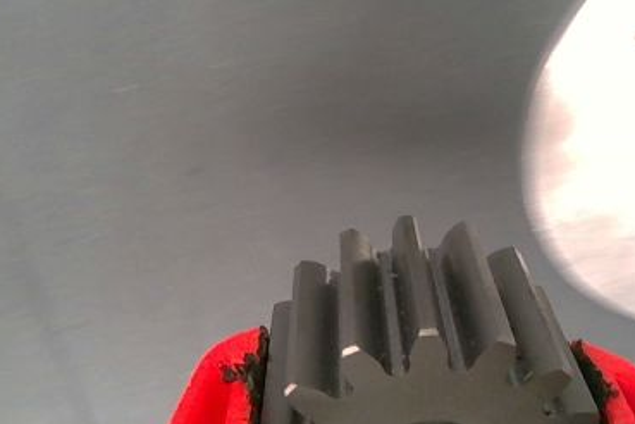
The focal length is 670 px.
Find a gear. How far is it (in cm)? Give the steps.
Pixel: (429, 405)
Endpoints: (267, 377), (596, 410)
Apparent size = sqrt((596 - 267)**2 + (410 - 377)**2) = 331 px
Actual size ~ 4.0 cm
Depth = focal length * actual size / apparent size = 670 * 4.0 / 331 = 8.1 cm
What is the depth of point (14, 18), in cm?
16.7
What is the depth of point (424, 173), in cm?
19.2
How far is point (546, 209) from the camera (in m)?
0.196
